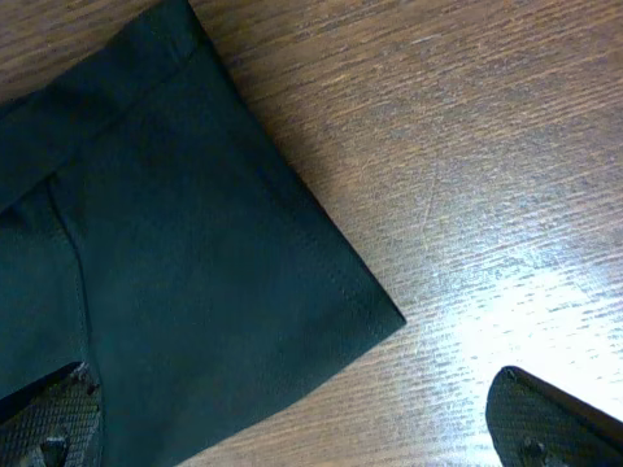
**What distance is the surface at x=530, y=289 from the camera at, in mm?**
154 mm

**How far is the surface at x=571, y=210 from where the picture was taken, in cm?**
14.6 cm

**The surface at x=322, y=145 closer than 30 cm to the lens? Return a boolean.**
true

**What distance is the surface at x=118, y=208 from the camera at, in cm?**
14.4 cm

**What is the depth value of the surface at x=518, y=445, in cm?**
8.6 cm

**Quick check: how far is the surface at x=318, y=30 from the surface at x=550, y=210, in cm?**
9.8 cm

